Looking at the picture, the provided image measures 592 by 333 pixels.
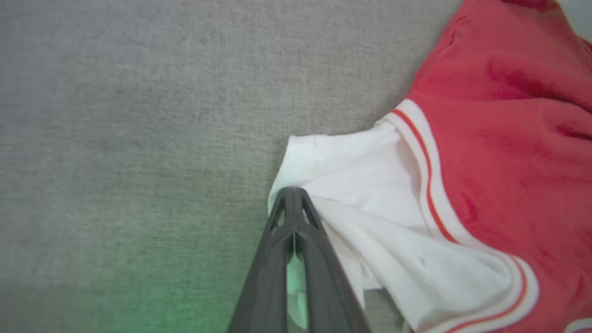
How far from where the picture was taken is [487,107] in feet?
0.424

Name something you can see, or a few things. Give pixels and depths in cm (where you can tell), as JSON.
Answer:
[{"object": "red-and-white striped band", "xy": [426, 176]}, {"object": "white sleeve", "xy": [351, 185], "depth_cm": 10.6}]

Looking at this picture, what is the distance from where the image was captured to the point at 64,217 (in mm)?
83

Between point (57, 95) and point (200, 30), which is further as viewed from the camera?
point (200, 30)

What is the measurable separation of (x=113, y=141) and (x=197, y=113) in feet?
0.116

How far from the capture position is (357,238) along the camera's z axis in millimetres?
97

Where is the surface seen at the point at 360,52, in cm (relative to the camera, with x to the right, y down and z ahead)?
(4.0, -6.4, 13.3)

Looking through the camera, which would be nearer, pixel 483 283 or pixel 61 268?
pixel 61 268

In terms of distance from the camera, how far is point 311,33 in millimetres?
129

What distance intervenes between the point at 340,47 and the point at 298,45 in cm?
2.6

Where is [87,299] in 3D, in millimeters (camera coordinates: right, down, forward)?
(-78, 53, 81)

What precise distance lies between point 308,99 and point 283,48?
0.032m

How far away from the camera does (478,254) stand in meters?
0.106

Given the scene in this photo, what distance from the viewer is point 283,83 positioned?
0.375ft

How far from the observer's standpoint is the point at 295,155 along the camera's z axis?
0.102 m

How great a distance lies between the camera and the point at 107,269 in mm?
83

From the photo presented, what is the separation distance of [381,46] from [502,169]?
0.102m
